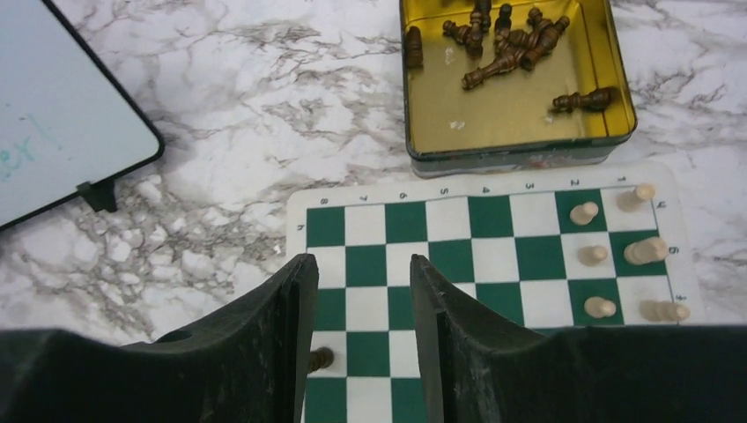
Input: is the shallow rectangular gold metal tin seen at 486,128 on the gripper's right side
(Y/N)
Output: Y.
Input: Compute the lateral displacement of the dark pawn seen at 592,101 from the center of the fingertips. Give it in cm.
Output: For the dark pawn seen at 592,101: 19.1 centimetres to the right.
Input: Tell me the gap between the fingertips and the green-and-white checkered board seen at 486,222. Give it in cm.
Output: The green-and-white checkered board is 20.7 centimetres away.
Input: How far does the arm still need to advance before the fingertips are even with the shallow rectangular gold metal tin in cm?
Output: 20.3 centimetres or so.
